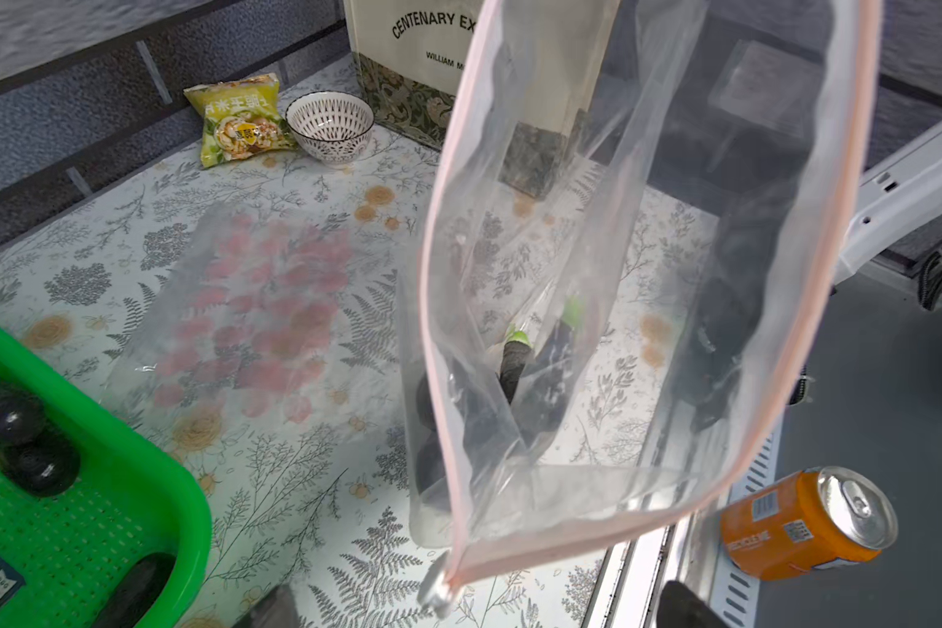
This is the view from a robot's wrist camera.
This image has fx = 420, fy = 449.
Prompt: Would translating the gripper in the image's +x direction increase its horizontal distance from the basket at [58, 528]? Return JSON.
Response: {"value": true}

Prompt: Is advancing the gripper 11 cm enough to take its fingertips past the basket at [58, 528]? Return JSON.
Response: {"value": false}

